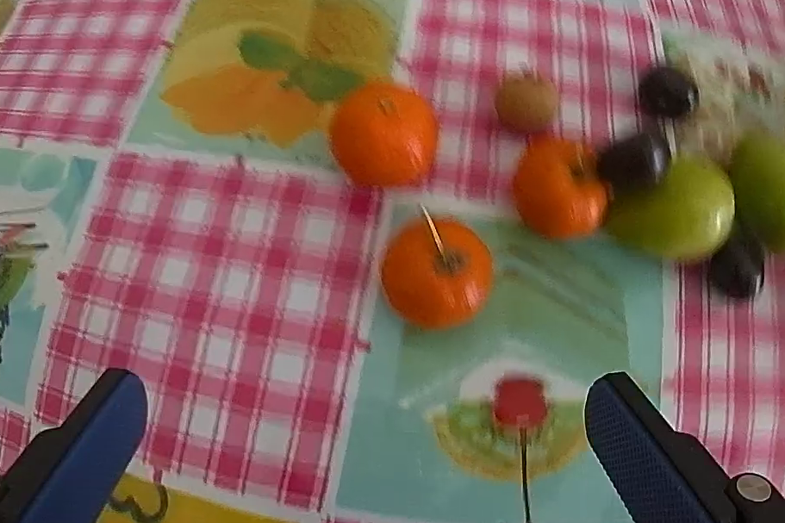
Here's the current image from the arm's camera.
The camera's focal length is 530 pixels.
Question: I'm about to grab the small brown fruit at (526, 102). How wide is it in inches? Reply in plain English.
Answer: Roughly 1.0 inches.

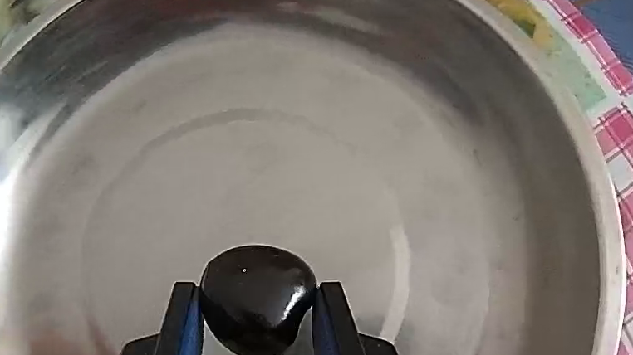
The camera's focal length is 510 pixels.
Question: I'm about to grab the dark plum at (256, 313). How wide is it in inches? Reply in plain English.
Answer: Roughly 1.0 inches.

